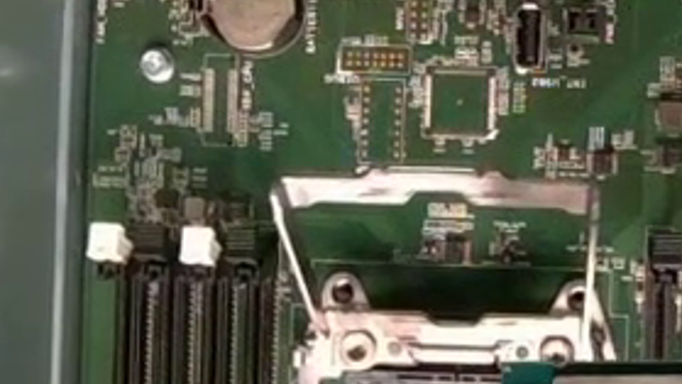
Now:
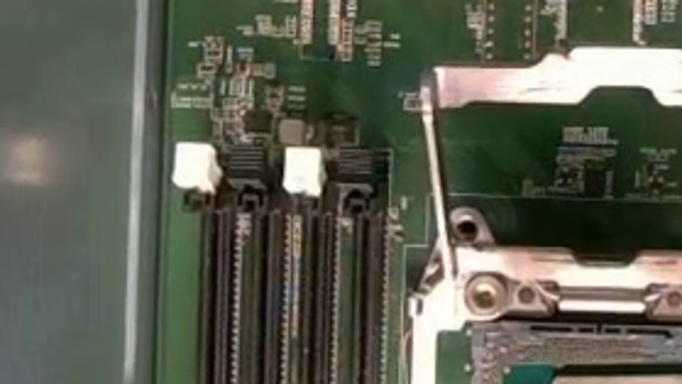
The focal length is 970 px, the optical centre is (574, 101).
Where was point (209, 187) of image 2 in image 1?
[119, 259]
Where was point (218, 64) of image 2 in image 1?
[133, 149]
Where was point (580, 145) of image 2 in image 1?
[443, 219]
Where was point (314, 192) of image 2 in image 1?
[207, 263]
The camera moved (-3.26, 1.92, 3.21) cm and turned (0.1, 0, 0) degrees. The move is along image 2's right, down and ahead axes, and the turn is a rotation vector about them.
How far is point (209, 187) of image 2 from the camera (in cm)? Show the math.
Match in image 1: (119, 259)
Lens distortion: small
Without the rotation = (119, 259) rotated by (-0.1, 0, 0) degrees = (119, 261)
Disparity in x = 119 - 209 = -90 px
Pixels from centre = 119 - 574 = -455 px
Depth = (focal length · move right - pixels from centre · move ahead) / disparity = (970 · (-3.26) - (-455) · 3.21) / (-90) = (-3162.2 - (-1460.55)) / (-90) = -1701.65 / (-90) = 18.9 cm
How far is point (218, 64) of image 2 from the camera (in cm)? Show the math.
Match in image 1: (133, 149)
Lens distortion: small
Without the rotation = (133, 149) rotated by (-0.1, 0, 0) degrees = (133, 151)
Disparity in y = 151 - 64 = 87 px
Pixels from centre = 151 - 101 = 50 px
Depth = (focal length · move down - pixels from centre · move ahead) / disparity = (970 · 1.92 - 50 · 3.21) / 87 = (1862.4 - 160.5) / 87 = 1701.9 / 87 = 19.6 cm
